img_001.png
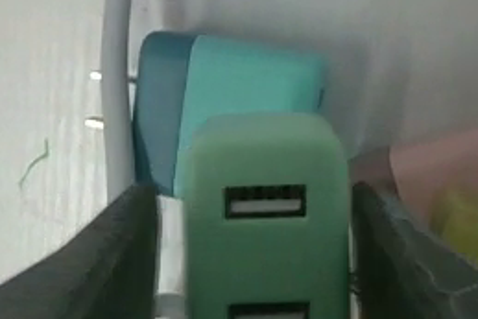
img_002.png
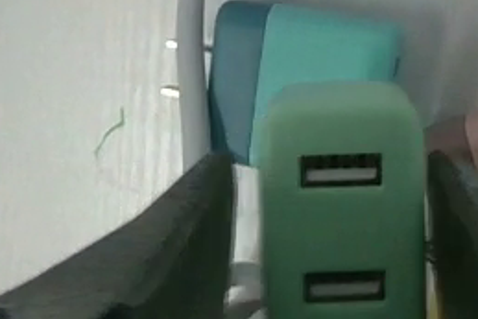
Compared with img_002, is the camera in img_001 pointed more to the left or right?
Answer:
Right
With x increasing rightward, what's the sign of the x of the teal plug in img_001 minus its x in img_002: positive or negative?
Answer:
Negative
